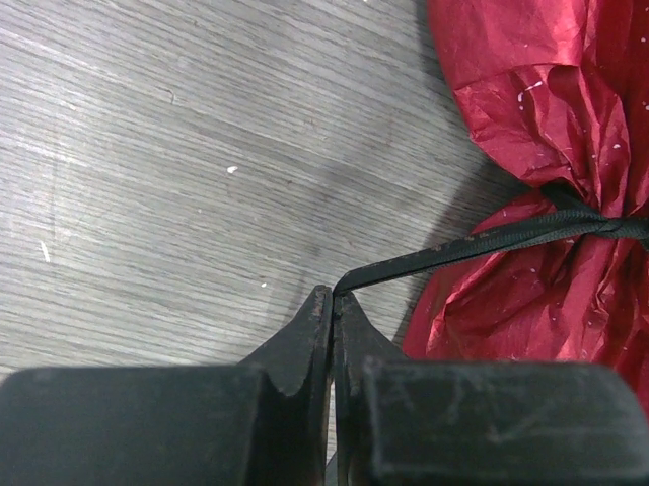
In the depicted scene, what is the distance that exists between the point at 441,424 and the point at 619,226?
0.126 metres

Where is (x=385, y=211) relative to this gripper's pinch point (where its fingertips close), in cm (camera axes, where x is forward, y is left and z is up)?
(1.9, -2.2, 3.1)

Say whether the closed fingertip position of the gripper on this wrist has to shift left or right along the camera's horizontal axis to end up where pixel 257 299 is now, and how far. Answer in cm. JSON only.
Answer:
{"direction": "left", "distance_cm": 2.8}

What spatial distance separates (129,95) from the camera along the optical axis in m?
0.141

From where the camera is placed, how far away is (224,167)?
153 mm

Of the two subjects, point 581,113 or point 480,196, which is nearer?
point 581,113

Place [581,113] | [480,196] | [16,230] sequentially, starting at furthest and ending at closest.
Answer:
1. [480,196]
2. [16,230]
3. [581,113]

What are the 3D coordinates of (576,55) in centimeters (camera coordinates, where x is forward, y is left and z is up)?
(12.1, -7.1, 5.3)

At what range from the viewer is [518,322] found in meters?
0.141

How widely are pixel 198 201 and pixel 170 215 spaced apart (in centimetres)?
1.1

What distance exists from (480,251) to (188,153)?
10.0cm

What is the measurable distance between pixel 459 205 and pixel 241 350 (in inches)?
4.13

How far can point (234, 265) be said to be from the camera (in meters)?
0.165

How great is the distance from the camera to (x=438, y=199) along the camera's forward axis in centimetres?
17.1

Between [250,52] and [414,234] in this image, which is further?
[414,234]

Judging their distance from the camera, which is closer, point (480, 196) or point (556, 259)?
point (556, 259)

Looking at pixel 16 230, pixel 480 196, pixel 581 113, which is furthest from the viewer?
pixel 480 196

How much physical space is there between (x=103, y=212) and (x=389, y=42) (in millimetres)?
114

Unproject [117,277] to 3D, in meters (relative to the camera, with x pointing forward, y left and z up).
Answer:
(0.159, 0.074, -0.013)

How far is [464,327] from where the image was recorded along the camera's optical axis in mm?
155

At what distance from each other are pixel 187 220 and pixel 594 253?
13.5 centimetres

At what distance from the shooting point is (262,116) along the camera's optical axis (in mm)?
150

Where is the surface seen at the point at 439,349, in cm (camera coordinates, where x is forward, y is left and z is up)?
(16.2, -4.3, -4.0)

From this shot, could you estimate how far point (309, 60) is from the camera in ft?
0.482

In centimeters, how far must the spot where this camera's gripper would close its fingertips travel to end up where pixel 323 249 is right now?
2.6

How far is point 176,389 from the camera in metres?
0.033

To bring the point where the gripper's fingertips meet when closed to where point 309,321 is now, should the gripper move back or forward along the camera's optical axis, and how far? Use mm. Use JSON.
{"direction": "back", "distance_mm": 40}
